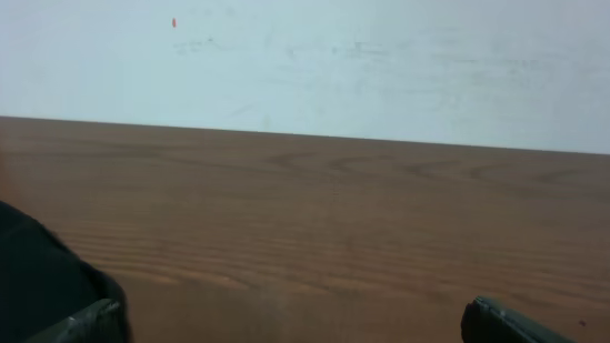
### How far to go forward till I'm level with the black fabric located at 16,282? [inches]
4.6 inches

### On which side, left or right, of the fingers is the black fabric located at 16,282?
left

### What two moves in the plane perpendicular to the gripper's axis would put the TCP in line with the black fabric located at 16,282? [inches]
left 7.3 inches, down 3.5 inches

